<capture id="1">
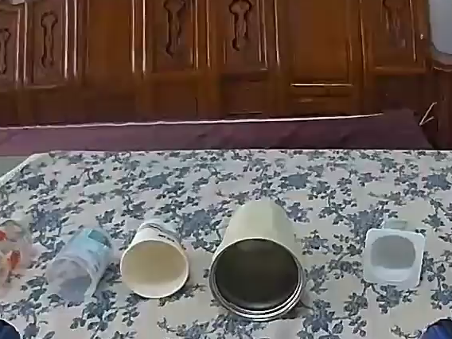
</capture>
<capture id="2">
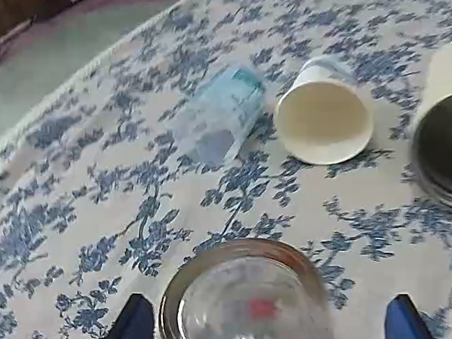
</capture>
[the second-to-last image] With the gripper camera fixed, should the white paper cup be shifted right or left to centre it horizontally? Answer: Right.
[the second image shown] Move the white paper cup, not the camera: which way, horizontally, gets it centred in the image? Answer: Left.
